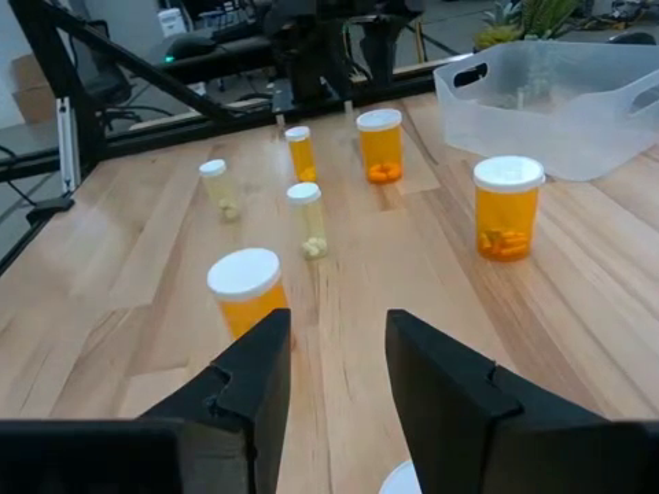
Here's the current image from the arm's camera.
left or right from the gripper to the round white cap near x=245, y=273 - Left.
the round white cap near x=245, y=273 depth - 0.265 meters.
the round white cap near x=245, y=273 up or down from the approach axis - Down.
